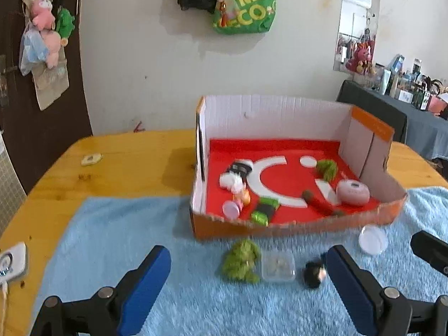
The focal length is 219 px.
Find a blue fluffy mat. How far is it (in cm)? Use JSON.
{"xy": [232, 325], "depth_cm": 16.7}
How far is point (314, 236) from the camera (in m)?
0.256
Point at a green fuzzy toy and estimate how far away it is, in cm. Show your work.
Position in the image: (241, 260)
Endpoints: (239, 282), (243, 239)
Size in the image = √((243 − 239)² + (282 − 239)²) = 43 px
True size ≈ 4.2 cm
Depth = focal length × true size ÷ size in the image = 219 × 4.2 ÷ 43 = 21.4 cm
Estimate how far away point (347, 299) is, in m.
0.081
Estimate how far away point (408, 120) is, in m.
0.748
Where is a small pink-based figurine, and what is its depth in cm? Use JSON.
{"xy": [237, 202], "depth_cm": 26.2}
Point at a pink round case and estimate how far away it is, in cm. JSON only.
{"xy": [353, 192], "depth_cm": 28.2}
